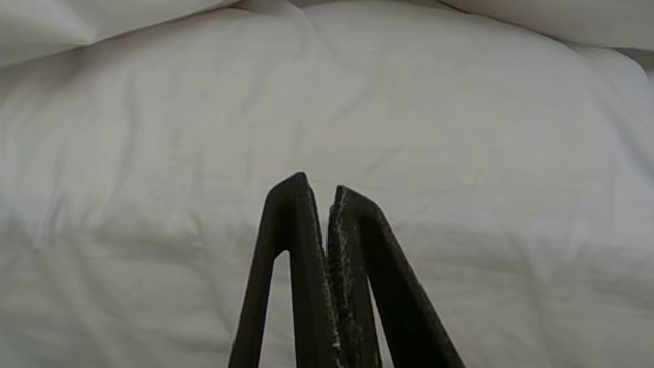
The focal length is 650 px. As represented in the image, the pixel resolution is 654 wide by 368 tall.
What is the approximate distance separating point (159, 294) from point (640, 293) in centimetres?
21.0

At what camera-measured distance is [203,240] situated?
11.17 inches

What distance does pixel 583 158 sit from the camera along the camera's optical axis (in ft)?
0.984

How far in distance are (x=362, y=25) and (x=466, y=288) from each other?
14.8 centimetres

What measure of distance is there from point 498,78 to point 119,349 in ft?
0.737

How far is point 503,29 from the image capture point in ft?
1.173

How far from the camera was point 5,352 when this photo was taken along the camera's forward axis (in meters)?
0.320

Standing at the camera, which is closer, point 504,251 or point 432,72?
point 504,251

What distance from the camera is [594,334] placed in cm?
28.8

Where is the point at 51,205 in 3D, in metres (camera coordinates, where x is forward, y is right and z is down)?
(0.288, -0.126, 0.010)

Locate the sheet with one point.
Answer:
[236,273]

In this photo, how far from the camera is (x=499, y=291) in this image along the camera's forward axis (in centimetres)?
28.9

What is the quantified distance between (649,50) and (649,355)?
160 mm

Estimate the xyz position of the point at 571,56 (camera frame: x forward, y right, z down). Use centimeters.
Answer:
(34.1, 12.0, -6.2)

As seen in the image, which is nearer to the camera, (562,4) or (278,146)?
(278,146)

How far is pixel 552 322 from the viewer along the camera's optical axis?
11.38 inches

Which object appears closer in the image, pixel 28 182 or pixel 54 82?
pixel 28 182

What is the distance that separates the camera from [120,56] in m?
0.333
